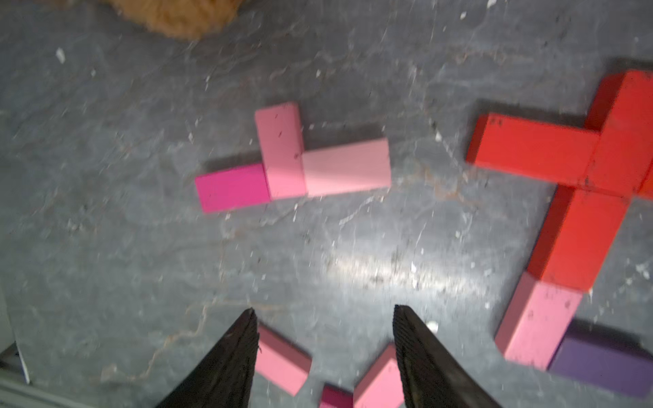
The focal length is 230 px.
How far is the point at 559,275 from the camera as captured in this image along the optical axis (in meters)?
0.146

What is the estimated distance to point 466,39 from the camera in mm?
143

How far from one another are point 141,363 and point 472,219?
0.365 metres

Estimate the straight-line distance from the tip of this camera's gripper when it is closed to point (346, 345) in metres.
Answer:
0.133

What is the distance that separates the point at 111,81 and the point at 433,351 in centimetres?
28.1

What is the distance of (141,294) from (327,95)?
0.858 feet

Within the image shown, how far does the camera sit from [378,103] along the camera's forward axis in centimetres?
15.9

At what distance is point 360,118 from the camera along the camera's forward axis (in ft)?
0.537

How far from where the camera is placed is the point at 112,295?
0.243 m

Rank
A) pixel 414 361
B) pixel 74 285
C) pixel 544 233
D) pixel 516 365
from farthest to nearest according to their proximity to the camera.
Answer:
pixel 74 285 → pixel 516 365 → pixel 544 233 → pixel 414 361

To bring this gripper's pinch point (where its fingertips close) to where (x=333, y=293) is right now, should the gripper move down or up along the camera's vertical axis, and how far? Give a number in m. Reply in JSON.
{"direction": "down", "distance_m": 0.028}

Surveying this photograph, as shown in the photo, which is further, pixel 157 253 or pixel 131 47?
pixel 157 253

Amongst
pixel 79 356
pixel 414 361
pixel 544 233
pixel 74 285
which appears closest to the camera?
pixel 414 361

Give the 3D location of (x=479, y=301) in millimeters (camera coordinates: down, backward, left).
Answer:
(76, -174, -117)

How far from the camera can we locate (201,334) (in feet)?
0.759

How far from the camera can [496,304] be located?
0.172 meters

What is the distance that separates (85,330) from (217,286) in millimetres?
193

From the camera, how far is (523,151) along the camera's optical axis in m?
0.136

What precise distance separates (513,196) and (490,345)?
0.114m

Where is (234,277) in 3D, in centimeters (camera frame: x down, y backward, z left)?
(7.1, -21.0, 8.5)

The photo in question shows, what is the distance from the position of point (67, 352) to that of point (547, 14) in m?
0.543

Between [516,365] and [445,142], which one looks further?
[516,365]

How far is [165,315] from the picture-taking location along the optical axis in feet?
0.772

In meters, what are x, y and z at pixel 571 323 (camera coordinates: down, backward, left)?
(0.088, -0.166, -0.179)

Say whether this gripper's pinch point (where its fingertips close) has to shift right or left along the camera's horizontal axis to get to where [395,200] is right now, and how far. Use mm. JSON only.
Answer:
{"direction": "right", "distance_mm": 52}

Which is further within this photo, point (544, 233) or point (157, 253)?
point (157, 253)

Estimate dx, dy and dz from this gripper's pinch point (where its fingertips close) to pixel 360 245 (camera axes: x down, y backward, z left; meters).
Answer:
(-0.013, -0.087, -0.027)
